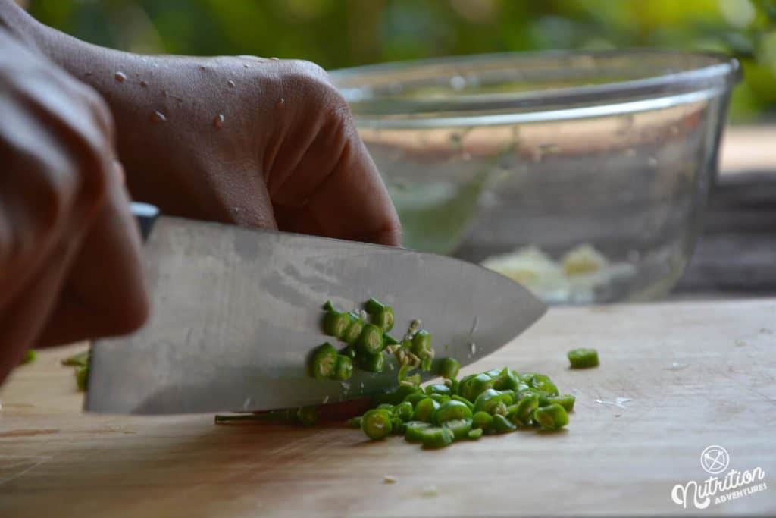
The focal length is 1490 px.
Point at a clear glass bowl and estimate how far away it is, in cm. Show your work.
Location: (552, 162)
Opposite edges: (362, 137), (713, 178)
Apparent size = √((713 − 362)² + (178 − 137)²) = 353 px
Actual size ≈ 19.5 cm
Distance from the camera = focal length × actual size / apparent size = 1490 × 19.5 / 353 = 82.3 cm
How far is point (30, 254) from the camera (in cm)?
46.6
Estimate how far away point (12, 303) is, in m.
0.486
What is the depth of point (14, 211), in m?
0.461
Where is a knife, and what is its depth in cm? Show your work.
Location: (278, 316)
Opposite edges: (92, 347), (526, 291)
Apparent size = √((526 − 92)² + (347 − 291)²) = 438 px
Actual size ≈ 17.1 cm
Distance from the camera = focal length × actual size / apparent size = 1490 × 17.1 / 438 = 58.2 cm
